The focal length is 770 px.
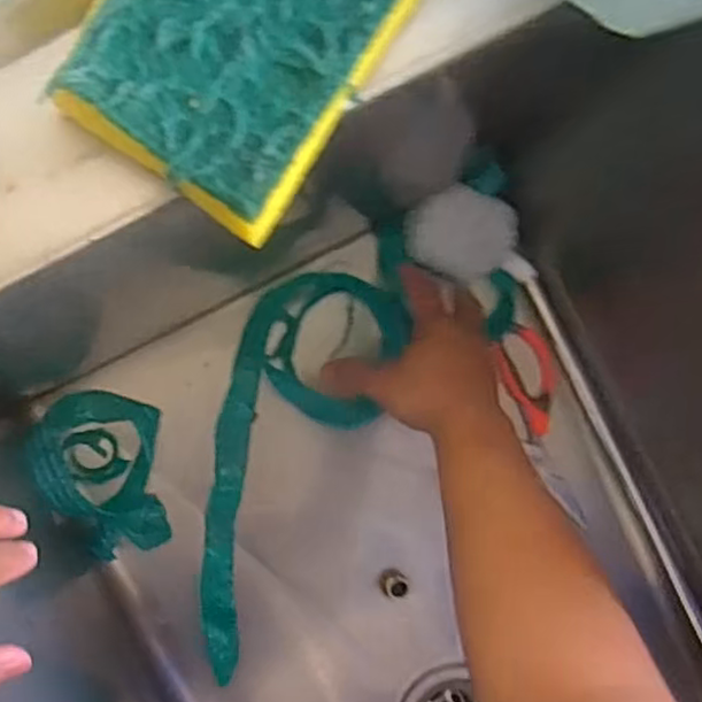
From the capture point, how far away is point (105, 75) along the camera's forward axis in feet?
0.96

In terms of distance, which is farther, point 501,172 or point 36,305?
point 501,172

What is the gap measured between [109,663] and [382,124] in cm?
51.4

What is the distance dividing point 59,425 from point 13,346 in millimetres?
79

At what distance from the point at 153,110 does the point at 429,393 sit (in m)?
0.28

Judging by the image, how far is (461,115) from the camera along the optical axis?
0.68 metres

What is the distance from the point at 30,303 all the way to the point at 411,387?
32.2 cm

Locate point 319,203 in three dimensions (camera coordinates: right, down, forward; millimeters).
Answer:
(-34, -123, 734)

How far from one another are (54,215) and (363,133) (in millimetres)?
428

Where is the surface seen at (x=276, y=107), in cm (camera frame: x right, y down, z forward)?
(-3.1, -8.6, 31.0)

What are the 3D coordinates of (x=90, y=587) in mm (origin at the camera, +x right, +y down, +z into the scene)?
(-231, 208, 633)

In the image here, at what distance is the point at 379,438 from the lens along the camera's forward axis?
0.93 metres

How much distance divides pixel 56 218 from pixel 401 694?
1.860ft

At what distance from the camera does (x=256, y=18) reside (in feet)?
1.01

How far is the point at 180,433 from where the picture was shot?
2.340 ft

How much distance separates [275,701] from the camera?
703 mm

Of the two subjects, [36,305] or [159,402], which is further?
[159,402]

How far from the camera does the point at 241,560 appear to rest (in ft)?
2.38

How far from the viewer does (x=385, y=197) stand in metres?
0.71

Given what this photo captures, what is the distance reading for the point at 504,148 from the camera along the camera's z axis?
0.70m
